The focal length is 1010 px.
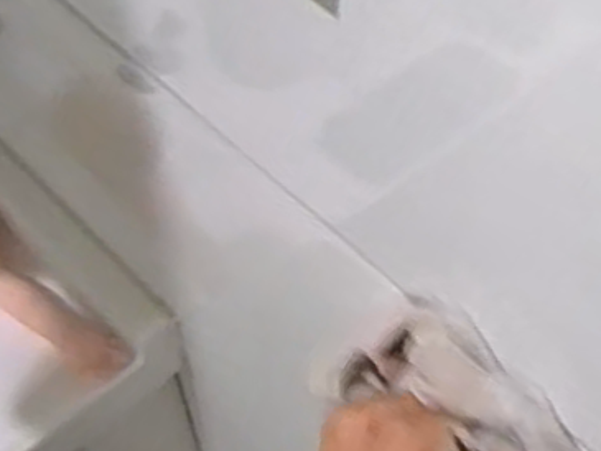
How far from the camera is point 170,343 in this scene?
66.4 centimetres

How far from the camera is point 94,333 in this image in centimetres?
67.6

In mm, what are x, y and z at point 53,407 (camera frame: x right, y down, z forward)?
(-153, 115, 641)

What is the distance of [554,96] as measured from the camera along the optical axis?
2.359 ft

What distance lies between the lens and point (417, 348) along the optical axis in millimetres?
348

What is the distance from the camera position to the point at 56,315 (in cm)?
68.5

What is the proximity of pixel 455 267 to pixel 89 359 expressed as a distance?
27.8 centimetres

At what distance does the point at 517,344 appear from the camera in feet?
2.445

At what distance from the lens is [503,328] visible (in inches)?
29.48

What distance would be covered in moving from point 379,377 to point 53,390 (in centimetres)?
31.3

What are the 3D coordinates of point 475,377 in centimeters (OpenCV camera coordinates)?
(6.0, 5.2, 33.7)

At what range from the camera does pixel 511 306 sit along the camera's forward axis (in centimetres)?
74.9

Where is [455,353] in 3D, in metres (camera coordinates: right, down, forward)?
(0.054, 0.044, 0.343)

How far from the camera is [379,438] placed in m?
0.360
